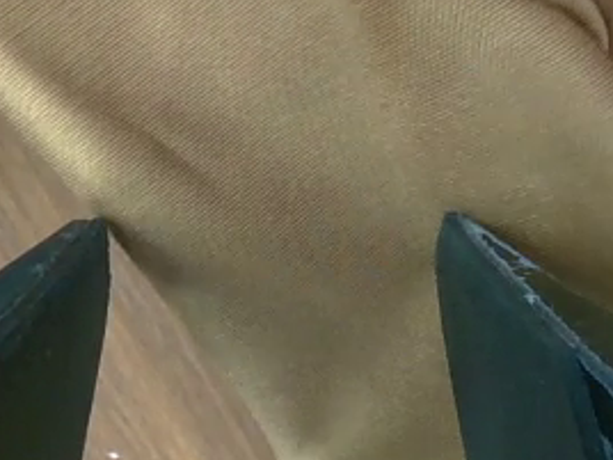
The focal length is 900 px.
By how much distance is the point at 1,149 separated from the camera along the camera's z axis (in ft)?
0.672

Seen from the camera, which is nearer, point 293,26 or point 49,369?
point 49,369

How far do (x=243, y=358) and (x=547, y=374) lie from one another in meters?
0.083

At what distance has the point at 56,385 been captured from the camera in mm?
115

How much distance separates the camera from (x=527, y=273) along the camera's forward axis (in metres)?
0.117

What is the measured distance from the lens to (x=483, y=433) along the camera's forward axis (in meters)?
0.121

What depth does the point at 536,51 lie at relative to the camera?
0.430 feet

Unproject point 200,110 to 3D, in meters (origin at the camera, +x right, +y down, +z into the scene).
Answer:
(-0.018, -0.020, 0.149)

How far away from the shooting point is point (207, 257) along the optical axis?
15.8 cm

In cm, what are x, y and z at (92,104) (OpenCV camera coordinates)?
(-3.6, -2.1, 15.0)

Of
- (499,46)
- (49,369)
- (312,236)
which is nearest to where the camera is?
(49,369)

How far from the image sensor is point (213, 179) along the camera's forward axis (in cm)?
15.3

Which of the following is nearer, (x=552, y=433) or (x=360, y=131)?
(x=552, y=433)

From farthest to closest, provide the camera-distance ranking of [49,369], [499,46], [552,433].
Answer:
[499,46]
[49,369]
[552,433]

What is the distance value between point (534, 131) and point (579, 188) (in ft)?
0.036

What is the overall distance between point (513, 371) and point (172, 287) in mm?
74

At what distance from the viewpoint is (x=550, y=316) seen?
0.101 metres

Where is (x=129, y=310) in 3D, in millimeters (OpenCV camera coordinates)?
(-41, 18, 210)

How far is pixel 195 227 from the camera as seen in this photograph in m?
0.155

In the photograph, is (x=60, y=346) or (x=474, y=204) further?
(x=474, y=204)

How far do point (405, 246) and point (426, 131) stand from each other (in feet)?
0.068

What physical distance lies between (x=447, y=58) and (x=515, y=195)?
2.4 centimetres

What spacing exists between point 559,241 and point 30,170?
0.120 m
